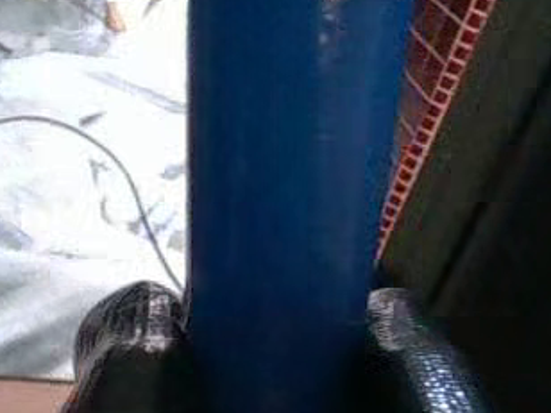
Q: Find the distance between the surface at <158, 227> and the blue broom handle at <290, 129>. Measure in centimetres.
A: It's about 144.0 cm.
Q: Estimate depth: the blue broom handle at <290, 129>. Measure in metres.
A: Looks like 0.069 m.
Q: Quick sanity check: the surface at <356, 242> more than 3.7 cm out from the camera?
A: Yes.
